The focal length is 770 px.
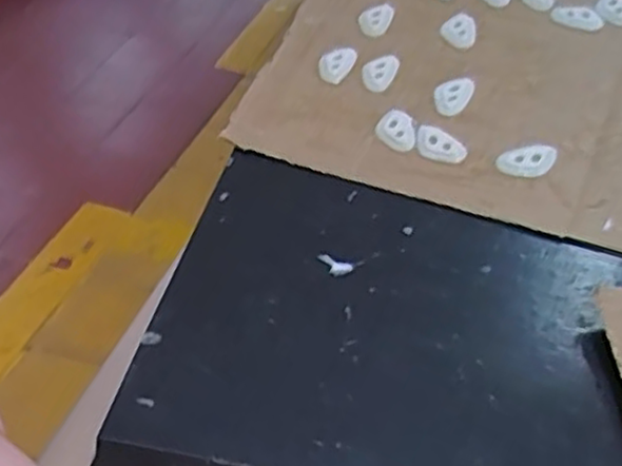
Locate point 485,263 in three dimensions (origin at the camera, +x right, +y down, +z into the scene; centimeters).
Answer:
(6.9, 1.2, 31.0)

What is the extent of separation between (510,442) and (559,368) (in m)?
0.039

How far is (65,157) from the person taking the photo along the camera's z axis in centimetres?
185.7

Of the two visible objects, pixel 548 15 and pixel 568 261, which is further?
pixel 548 15

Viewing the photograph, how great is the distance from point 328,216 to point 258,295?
59 mm

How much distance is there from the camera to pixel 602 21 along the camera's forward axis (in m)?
0.399

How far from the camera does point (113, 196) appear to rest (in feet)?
5.578

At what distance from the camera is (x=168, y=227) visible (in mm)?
1492

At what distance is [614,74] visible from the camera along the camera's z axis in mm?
373

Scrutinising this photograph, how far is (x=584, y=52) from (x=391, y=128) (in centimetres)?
10.3

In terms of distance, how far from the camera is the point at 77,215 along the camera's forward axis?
1.486 metres

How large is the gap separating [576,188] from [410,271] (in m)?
0.087

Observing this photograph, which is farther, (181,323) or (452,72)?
(452,72)

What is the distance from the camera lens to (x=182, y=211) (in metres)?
1.543

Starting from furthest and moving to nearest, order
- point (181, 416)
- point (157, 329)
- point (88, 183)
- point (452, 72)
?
point (88, 183), point (452, 72), point (157, 329), point (181, 416)

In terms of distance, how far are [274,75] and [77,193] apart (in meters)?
1.449

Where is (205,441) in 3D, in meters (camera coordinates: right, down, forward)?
(-0.033, 0.065, 0.237)

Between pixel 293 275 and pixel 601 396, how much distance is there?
4.63 inches

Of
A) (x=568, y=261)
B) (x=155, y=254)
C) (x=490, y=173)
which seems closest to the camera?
(x=568, y=261)

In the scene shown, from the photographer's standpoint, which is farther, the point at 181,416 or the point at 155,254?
the point at 155,254

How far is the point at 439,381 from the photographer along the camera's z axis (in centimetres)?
26.4

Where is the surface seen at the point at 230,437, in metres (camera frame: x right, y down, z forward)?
(-0.025, 0.064, 0.238)

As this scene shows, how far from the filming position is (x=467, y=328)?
0.281m
